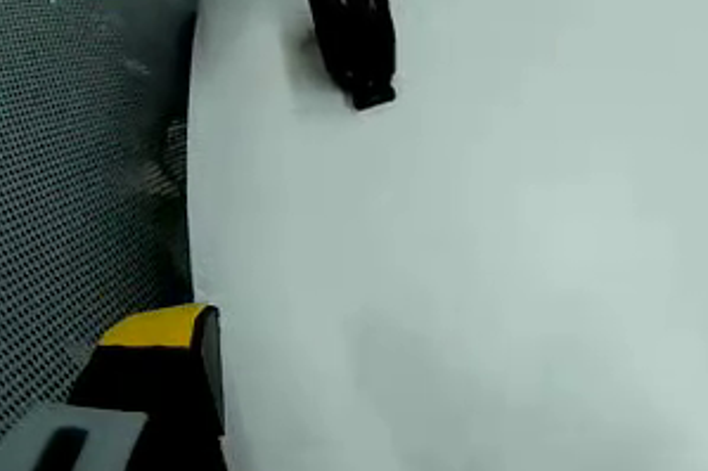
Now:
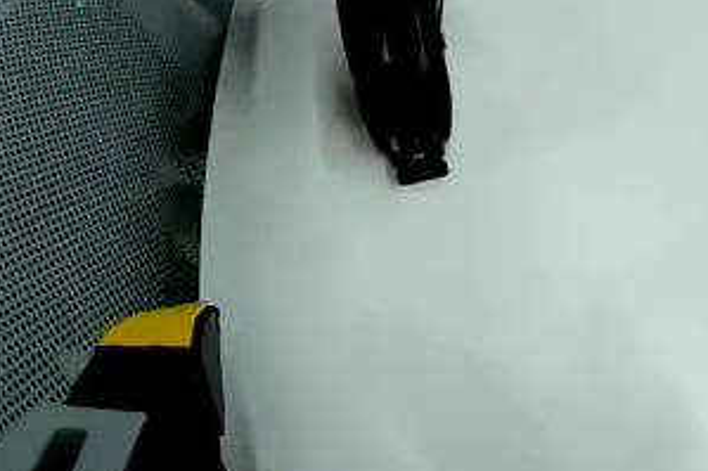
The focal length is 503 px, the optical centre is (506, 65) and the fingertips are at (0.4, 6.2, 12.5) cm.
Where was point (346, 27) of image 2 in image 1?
out of view
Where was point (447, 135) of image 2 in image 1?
[393, 72]
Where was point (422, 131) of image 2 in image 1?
[373, 65]
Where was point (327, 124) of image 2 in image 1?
[291, 67]
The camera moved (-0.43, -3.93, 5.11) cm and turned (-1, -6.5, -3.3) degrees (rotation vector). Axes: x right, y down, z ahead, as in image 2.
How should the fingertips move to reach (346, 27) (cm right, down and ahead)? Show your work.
In image 1: out of view, so can't triangulate
Depth ≈ 24.2 cm
Right of the camera ≈ -8.0 cm
Down from the camera ≈ -1.9 cm
Offset = (right, down, depth) - fingertips = (-8.0, -1.9, 24.2) - (0.4, 6.2, 12.5) = (-8.4, -8.1, 11.7) cm
Between the fingers? no
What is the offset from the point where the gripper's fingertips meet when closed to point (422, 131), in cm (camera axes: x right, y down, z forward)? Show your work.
In image 1: (373, 65)
Lens distortion: small
With the camera's turn undone = (373, 65) rotated by (1, 6.5, 3.3) degrees = (433, 50)
Disparity in y = 50 - 131 = -81 px
Pixels from centre = 50 - 65 = -15 px
Depth = (focal length · move down - pixels from centre · move ahead) / disparity = (503 · (-3.93) - (-15) · 5.11) / (-81) = (-1976.79 - (-76.65)) / (-81) = -1900.14 / (-81) = 23.5 cm
Right of the camera = (x - centre x) · depth / focal length = (422 - 506) · 23.5 / 503 = -3.9 cm
Down from the camera = (y - centre y) · depth / focal length = (131 - 65) · 23.5 / 503 = 3.1 cm
Offset = (right, down, depth) - fingertips = (-3.9, 3.1, 23.5) - (0.4, 6.2, 12.5) = (-4.3, -3.1, 11.0) cm
Between the fingers? no
